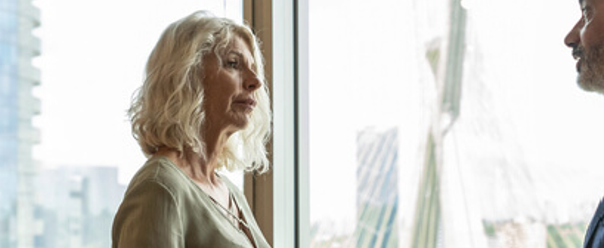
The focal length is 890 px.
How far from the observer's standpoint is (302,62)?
2976 millimetres

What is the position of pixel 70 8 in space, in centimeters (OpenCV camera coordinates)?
(-88, -44, 343)

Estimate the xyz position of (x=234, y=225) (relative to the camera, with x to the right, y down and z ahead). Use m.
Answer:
(-0.16, 0.24, 2.13)

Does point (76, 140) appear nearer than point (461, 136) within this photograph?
No

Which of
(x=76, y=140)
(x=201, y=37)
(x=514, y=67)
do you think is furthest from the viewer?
(x=76, y=140)

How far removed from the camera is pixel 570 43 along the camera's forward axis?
176 centimetres

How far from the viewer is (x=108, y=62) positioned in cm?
332

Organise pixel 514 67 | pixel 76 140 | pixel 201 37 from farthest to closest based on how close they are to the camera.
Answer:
pixel 76 140 > pixel 514 67 > pixel 201 37

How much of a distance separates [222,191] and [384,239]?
73 centimetres

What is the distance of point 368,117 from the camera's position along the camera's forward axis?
9.37 feet

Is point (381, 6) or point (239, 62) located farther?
point (381, 6)

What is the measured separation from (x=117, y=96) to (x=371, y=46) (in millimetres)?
1015

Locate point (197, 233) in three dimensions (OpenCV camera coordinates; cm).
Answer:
(-23, 24, 197)

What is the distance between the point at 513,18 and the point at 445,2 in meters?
0.23

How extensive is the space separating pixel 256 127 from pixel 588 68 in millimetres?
1054

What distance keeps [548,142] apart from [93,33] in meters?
1.73

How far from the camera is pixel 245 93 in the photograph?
2238 mm

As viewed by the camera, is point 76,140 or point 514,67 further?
point 76,140

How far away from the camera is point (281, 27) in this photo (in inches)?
116

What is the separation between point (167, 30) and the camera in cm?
221

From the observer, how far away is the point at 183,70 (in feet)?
6.91

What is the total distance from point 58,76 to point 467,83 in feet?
5.27

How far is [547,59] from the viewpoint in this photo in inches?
102
